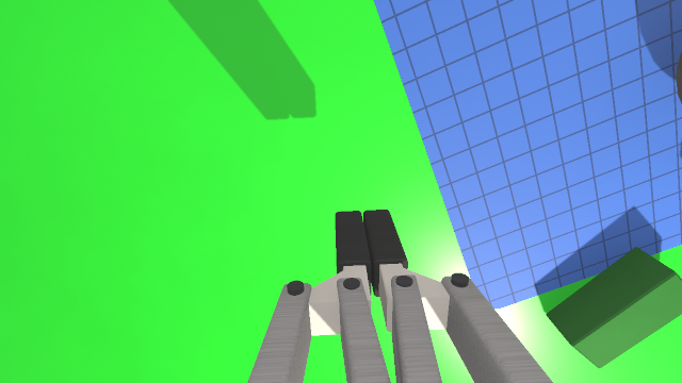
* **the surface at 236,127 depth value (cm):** 16
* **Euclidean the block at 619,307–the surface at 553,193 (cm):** 7
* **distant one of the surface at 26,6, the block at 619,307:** block at 619,307
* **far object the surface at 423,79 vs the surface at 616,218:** surface at 616,218
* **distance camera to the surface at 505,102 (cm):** 16
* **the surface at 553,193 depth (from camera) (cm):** 18
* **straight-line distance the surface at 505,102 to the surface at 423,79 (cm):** 4
